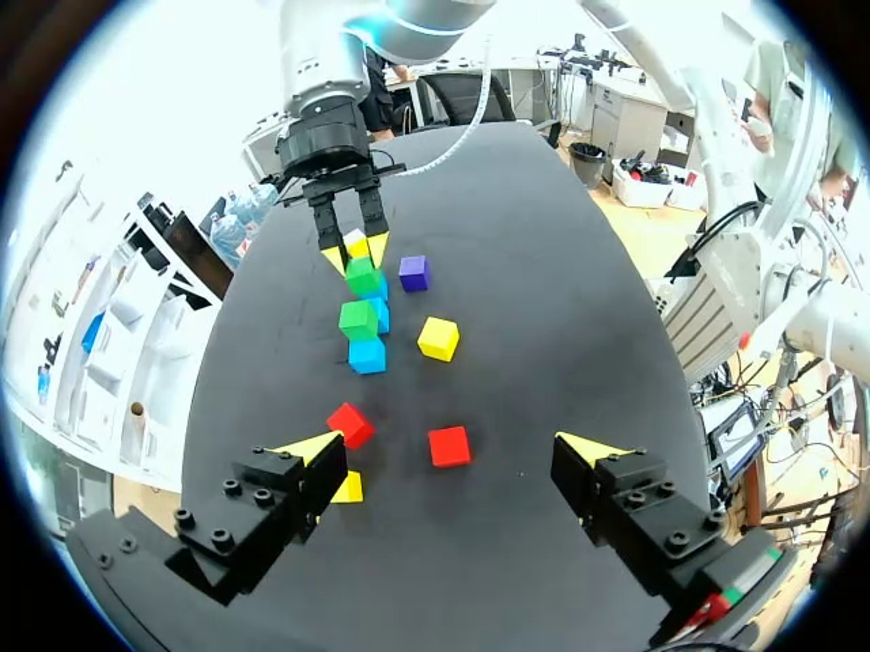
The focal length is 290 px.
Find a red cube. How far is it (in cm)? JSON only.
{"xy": [450, 447], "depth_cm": 22.3}
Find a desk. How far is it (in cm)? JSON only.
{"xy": [545, 313], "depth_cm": 31.0}
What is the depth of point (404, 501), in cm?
22.8
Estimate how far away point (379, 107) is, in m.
1.194
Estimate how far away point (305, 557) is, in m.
0.198
